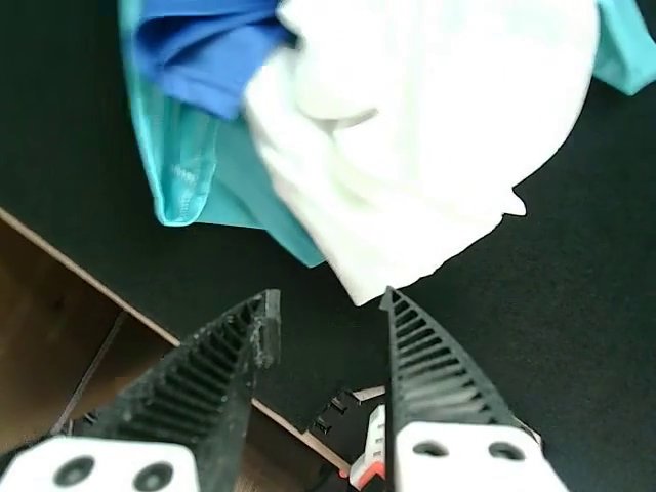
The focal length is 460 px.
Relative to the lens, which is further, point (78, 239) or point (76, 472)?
point (78, 239)

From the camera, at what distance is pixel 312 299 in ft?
1.08

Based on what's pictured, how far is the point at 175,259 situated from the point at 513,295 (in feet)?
0.83

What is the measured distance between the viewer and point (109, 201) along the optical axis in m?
0.39

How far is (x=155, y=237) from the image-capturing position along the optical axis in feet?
1.23

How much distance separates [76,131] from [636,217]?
1.417 ft

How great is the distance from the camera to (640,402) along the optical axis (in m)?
0.30

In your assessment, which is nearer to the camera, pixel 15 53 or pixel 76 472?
pixel 76 472

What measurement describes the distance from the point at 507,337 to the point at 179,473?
11.48 inches

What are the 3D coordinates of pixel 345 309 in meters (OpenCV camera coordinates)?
(0.013, 0.040, 0.323)

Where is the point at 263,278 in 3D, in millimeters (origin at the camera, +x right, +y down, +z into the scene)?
(-47, 20, 342)

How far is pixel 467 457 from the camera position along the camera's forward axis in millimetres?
75

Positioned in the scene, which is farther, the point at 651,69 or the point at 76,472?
the point at 651,69

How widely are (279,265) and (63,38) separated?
28.6 centimetres

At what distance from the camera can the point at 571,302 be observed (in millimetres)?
306

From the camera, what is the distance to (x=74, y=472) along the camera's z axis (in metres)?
0.07

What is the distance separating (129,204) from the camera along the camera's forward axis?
0.38 metres
